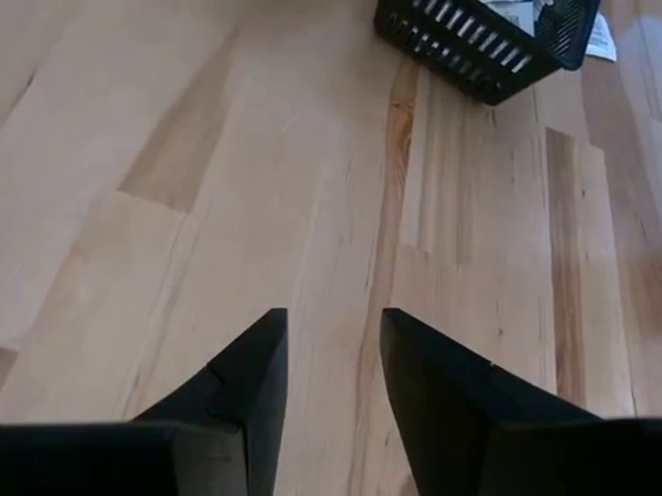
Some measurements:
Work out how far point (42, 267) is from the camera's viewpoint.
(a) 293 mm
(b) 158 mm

b

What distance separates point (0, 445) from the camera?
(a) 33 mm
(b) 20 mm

a

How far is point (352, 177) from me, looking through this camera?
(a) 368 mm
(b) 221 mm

b

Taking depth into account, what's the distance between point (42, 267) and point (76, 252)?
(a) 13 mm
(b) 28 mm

a

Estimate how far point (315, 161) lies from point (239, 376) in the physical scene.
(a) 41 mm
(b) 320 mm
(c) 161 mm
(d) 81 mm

c

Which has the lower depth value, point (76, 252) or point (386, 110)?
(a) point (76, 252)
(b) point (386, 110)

a

